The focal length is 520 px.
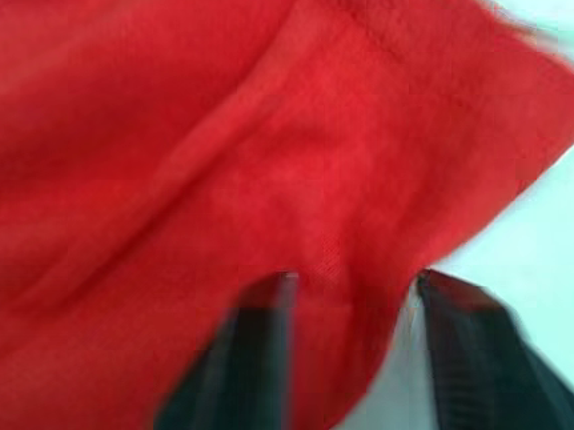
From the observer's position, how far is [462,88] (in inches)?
4.37

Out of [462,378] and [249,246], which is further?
[249,246]

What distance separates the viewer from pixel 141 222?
109mm

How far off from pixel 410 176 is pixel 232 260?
4.1 cm

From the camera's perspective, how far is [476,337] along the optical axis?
0.071 m

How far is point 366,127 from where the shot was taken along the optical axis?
0.114 metres

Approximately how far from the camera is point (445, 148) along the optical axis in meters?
0.109

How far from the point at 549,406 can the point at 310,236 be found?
0.185 feet

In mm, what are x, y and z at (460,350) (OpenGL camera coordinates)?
(25, -19, -73)

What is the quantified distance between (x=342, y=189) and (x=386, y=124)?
0.018 meters

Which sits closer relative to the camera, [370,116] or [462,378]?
[462,378]

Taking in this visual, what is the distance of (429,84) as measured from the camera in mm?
113

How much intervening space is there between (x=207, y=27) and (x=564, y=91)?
80mm

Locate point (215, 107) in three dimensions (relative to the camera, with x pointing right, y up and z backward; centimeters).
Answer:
(-1.5, 2.3, -11.5)

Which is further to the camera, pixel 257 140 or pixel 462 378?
pixel 257 140

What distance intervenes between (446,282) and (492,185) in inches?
1.18

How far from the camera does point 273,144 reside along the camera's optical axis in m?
0.114

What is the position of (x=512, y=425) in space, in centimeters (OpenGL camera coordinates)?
(2.8, -2.6, -6.1)

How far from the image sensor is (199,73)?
11.7 cm

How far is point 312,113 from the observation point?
0.376 feet

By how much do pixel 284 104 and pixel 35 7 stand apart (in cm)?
7.1
